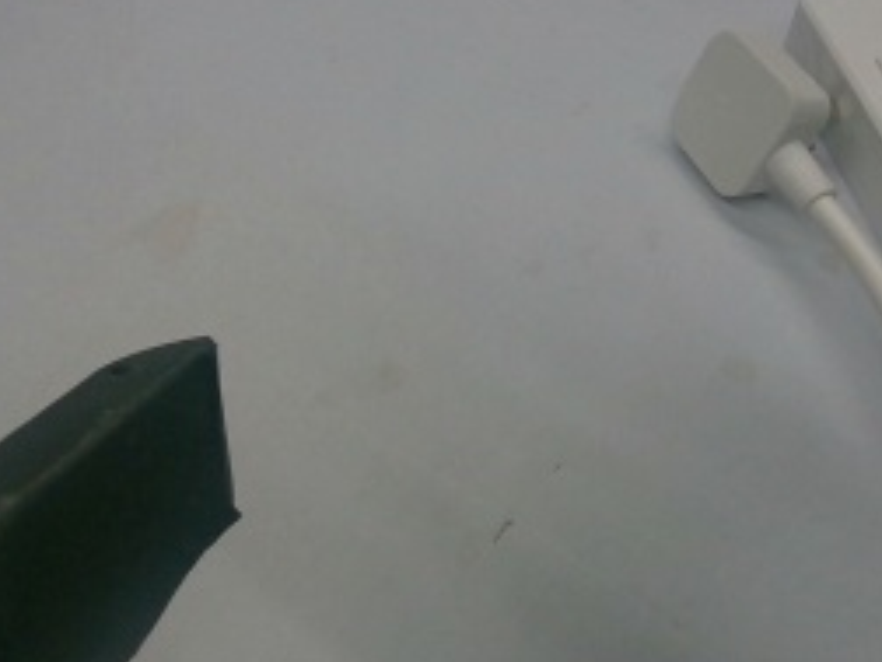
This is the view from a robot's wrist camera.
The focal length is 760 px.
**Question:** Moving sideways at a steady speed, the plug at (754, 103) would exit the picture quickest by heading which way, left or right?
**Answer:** right

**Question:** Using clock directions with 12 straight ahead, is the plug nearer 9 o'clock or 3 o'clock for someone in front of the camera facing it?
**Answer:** 9 o'clock

